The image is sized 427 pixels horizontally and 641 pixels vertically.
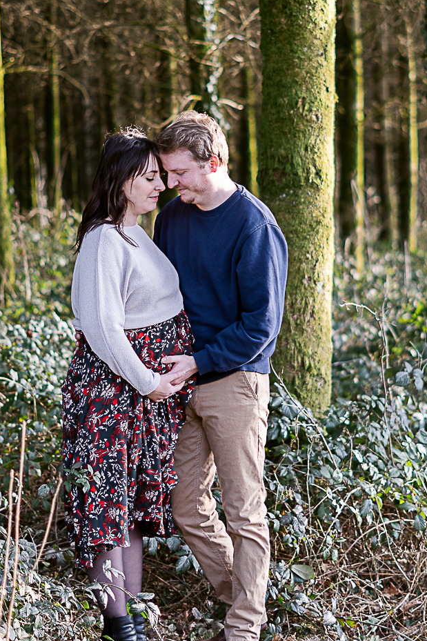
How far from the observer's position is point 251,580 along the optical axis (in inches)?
184

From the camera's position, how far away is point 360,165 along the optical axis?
15.3m

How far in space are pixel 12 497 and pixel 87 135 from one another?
22.4 m

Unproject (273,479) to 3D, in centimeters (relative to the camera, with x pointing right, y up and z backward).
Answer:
(31, -81, -538)

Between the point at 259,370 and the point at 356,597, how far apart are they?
1235 mm

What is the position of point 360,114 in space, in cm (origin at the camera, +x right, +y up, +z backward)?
(217, 303, -1517)

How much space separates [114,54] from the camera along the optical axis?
51.2 ft

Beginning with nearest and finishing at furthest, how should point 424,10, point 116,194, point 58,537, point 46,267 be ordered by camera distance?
point 116,194
point 58,537
point 424,10
point 46,267

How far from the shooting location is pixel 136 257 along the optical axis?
4.44 metres

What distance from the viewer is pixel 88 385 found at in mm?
4513

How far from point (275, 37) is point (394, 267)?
28.8 ft

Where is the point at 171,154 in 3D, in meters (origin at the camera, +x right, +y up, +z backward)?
(-0.18, 0.71, -4.43)

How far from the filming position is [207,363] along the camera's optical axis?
455 cm

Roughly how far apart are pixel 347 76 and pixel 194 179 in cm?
1084

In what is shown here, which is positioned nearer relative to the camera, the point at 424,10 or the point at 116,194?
the point at 116,194

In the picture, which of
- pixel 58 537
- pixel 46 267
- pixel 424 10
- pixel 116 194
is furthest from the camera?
pixel 46 267

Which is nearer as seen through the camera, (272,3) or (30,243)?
(272,3)

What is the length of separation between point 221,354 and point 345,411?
1.48m

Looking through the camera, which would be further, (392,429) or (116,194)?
(392,429)

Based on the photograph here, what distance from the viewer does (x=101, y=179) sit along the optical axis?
174 inches

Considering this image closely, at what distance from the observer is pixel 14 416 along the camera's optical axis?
19.6 ft

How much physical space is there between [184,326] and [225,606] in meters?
1.43

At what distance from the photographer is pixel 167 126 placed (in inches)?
177
